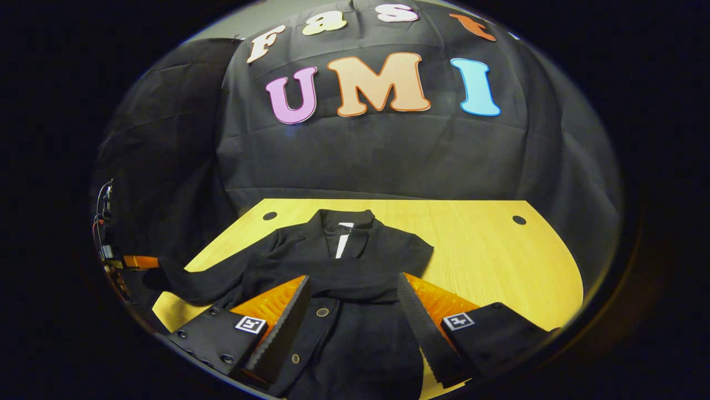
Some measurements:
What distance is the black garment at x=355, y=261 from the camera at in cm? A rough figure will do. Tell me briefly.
33 cm, roughly.
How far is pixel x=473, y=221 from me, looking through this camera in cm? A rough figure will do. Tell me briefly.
Estimated at 42 cm.
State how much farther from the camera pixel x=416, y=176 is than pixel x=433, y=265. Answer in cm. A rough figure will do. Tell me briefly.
My estimate is 34 cm.
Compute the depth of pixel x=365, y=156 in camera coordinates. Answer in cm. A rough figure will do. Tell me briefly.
It's 69 cm away.
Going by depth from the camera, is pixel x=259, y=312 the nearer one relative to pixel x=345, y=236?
yes
